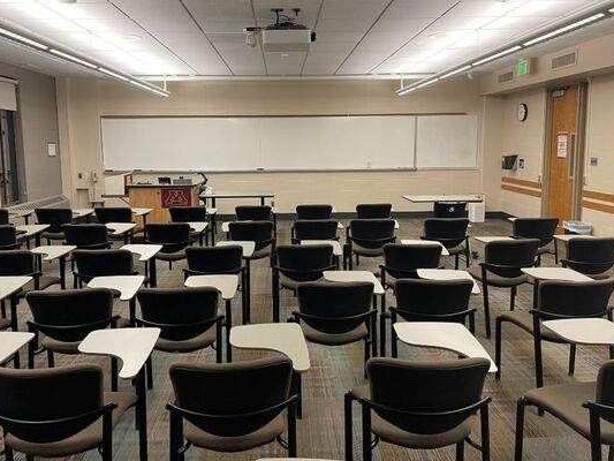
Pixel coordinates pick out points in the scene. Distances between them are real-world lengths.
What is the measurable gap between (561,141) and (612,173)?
5.88 ft

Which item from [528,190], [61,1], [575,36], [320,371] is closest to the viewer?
[320,371]

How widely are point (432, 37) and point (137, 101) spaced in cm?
691

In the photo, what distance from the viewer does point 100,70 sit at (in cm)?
796

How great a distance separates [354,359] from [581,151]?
659cm

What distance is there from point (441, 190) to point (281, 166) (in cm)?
363

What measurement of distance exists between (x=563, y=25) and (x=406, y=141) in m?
7.32

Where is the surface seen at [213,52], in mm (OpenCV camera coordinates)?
(-1446, -2756, 8671)

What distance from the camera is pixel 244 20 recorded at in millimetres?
6493

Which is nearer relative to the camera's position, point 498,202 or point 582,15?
point 582,15

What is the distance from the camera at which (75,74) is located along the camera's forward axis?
36.4ft

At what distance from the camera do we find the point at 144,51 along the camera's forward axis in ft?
28.0

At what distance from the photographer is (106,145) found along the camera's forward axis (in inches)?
477

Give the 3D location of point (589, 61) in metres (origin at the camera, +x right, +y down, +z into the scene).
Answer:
(3.95, -2.36, 7.96)

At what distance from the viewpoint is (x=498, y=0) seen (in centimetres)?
577

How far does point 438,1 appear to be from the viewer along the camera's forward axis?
5752 mm

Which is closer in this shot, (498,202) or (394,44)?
(394,44)

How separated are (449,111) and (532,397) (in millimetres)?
10595

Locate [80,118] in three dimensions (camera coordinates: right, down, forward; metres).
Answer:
(-4.88, -2.41, 11.97)

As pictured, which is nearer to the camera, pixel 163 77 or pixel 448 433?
pixel 448 433

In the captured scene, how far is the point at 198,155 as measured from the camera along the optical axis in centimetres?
1234

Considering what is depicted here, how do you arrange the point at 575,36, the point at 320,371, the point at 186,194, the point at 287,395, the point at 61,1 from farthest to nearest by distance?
the point at 186,194 > the point at 575,36 > the point at 61,1 > the point at 320,371 > the point at 287,395

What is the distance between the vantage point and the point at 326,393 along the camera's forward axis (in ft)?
12.4
